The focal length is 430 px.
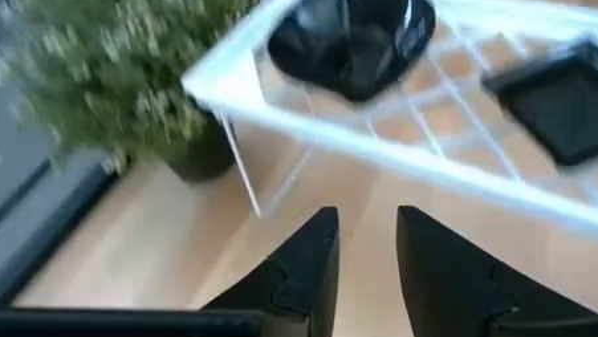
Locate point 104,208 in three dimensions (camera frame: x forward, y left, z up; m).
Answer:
(0.414, 0.184, -0.038)

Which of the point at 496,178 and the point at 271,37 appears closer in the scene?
the point at 496,178

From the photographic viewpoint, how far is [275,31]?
0.785 feet

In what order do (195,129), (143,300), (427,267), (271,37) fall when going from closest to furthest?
(427,267), (271,37), (195,129), (143,300)

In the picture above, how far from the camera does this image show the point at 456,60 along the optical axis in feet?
1.528

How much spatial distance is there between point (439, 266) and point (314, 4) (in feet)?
0.706

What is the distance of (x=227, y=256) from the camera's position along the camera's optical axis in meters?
0.358

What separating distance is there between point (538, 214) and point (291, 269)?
0.149 meters

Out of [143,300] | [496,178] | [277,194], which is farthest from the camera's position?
[277,194]

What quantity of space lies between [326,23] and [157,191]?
0.819 ft

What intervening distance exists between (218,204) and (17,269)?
17.9 centimetres

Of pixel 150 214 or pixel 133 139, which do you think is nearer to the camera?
pixel 133 139

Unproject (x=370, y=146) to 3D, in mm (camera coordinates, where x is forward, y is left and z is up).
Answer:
(210, -35, 11)

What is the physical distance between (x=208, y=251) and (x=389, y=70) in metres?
0.229

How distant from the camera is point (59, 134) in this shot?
287mm

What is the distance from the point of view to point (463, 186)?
19.2 cm

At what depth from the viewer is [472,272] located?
0.071 metres

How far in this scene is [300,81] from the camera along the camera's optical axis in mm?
219

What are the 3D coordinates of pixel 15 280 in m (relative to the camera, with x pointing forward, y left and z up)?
(0.376, 0.242, -0.095)

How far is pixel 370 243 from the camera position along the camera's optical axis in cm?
34.3

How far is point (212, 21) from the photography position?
28.9cm

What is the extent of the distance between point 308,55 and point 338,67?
0.066 ft

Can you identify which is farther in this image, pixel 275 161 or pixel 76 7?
pixel 275 161
